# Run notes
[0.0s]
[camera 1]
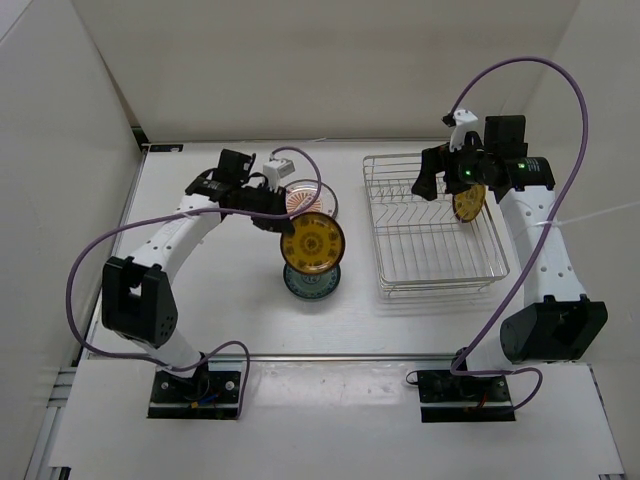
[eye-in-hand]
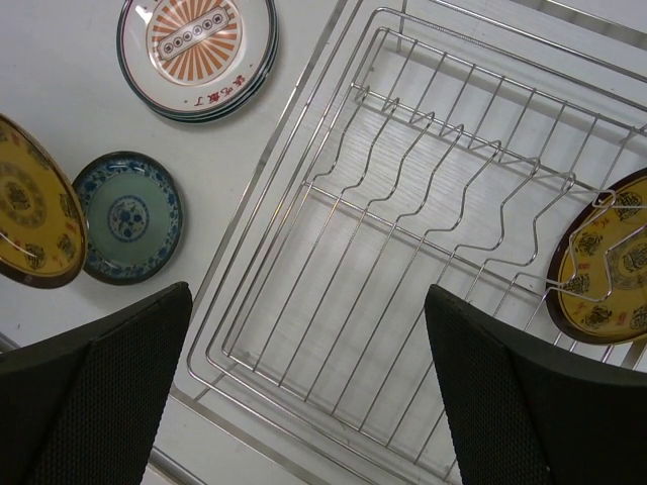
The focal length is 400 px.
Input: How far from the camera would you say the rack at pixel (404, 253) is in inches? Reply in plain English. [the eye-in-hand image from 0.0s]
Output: The camera is 15.7 inches from the rack at pixel (404, 253).
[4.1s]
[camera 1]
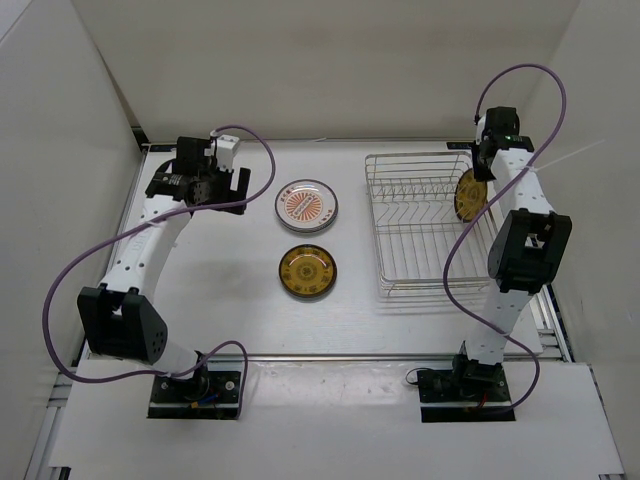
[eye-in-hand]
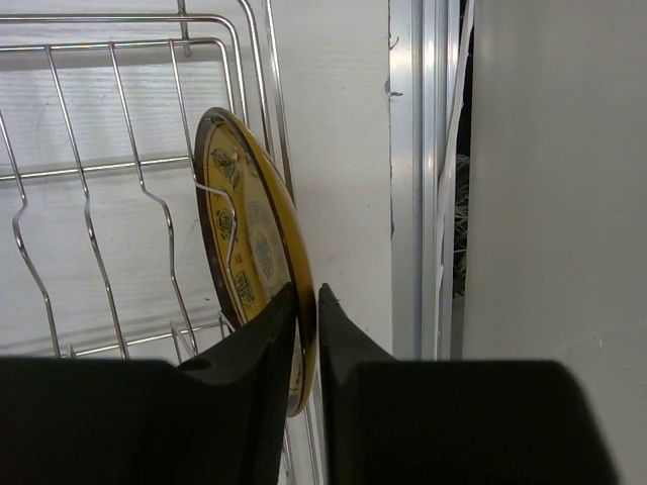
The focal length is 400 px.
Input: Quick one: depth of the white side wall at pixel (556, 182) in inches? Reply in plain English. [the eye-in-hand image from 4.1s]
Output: That's 10.8 inches.
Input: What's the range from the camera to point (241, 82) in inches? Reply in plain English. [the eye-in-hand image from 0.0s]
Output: Estimated at 16.2 inches.
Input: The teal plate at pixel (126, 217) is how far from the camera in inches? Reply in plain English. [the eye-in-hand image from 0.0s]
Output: Its depth is about 17.8 inches.
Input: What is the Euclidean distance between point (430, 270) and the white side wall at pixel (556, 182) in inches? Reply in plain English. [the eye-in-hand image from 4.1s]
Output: They're about 4.9 inches apart.
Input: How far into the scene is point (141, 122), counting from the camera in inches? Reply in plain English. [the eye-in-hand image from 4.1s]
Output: Close to 9.4 inches.
